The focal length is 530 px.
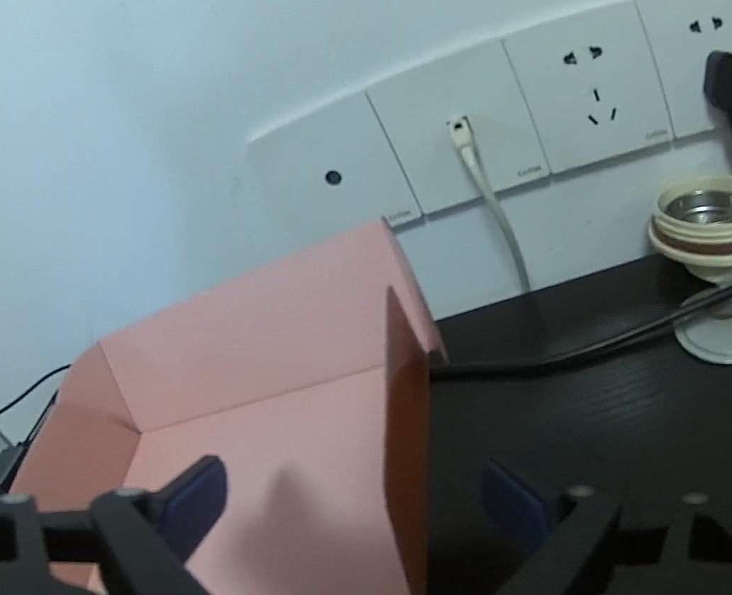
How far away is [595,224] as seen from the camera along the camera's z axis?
317mm

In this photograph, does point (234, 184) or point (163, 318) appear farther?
point (234, 184)

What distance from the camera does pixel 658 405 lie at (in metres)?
0.22

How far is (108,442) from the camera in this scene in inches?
8.74

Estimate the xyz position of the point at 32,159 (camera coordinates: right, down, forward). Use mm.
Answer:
(-269, -118, 357)

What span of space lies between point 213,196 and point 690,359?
315mm

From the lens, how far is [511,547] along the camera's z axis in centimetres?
19.5

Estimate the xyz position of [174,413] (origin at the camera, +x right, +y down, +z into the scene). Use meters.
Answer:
(-0.091, 0.054, 0.233)

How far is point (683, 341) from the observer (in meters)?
0.24

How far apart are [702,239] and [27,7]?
1.550 ft

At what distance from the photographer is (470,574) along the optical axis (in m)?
0.19

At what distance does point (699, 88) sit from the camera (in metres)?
0.25

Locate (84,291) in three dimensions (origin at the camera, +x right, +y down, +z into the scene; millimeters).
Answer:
(-250, -9, 421)

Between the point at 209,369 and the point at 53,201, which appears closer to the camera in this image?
the point at 209,369

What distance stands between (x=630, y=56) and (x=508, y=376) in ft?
0.66

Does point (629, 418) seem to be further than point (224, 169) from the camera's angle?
No

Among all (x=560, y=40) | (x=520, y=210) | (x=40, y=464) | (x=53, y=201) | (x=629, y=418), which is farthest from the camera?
(x=53, y=201)

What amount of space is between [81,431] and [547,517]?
0.689 ft

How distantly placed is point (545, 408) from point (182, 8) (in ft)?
1.05

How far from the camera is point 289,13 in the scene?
28.2 centimetres

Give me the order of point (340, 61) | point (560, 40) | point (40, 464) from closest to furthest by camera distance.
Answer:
point (40, 464), point (560, 40), point (340, 61)

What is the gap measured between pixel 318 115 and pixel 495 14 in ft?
0.41

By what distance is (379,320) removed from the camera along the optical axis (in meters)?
0.20
